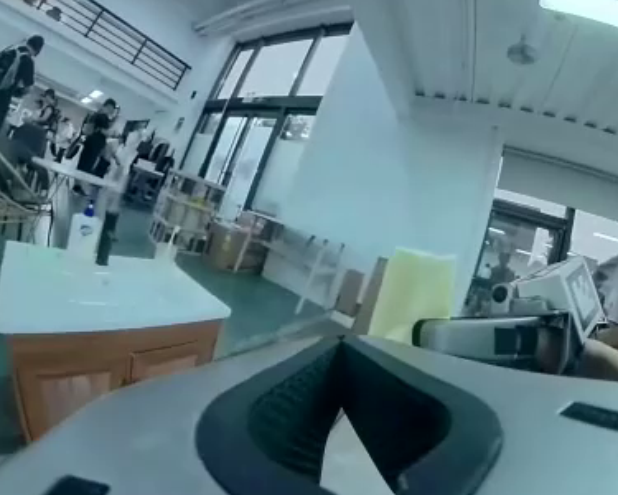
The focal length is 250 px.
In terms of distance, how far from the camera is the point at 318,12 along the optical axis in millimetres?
3343

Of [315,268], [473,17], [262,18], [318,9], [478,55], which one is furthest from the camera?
[262,18]

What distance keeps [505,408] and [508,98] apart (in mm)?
3085

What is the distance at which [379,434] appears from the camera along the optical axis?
83 mm

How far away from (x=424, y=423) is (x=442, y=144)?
2985 mm

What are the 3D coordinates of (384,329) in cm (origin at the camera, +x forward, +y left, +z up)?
(16.1, -5.0, -5.6)

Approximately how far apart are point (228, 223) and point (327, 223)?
1.167 m

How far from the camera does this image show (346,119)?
2.969 metres

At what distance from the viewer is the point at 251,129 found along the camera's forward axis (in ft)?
13.459

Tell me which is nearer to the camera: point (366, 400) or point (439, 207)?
point (366, 400)

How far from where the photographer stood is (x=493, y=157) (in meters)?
2.117

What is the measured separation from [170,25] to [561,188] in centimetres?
807.9

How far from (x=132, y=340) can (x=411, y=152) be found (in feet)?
9.414

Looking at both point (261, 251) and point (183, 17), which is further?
point (183, 17)

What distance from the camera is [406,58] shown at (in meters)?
1.913

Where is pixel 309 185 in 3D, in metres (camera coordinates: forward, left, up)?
(3.138, 0.006, 0.796)

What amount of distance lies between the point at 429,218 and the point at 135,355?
8.443ft

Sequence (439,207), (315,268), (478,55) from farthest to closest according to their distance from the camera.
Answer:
1. (315,268)
2. (439,207)
3. (478,55)

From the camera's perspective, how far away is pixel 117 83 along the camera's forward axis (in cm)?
409.1

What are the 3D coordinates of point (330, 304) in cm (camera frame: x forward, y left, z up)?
(273.2, -23.0, -63.1)

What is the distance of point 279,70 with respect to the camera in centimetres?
403.4

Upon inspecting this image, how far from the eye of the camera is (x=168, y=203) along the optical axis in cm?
262.7

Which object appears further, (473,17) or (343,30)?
(343,30)
